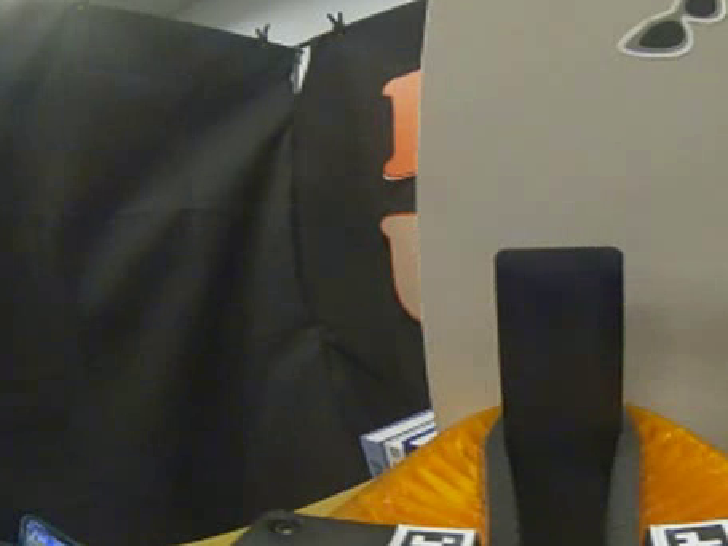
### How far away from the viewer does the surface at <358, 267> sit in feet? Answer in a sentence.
Measured from the camera, the surface at <358, 267> is 4.1 feet away.

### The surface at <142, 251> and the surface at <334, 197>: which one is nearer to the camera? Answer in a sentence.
Weighing the surface at <142, 251> against the surface at <334, 197> for camera distance, the nearer is the surface at <142, 251>.

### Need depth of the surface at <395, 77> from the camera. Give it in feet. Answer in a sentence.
The distance from the camera to the surface at <395, 77> is 3.9 feet.

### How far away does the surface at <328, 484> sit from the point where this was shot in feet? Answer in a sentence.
Looking through the camera, the surface at <328, 484> is about 4.1 feet away.

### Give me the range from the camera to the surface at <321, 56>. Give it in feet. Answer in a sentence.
In this image, the depth of the surface at <321, 56> is roughly 4.6 feet.

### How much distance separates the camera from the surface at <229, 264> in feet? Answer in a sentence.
The image puts the surface at <229, 264> at a depth of 4.2 feet.

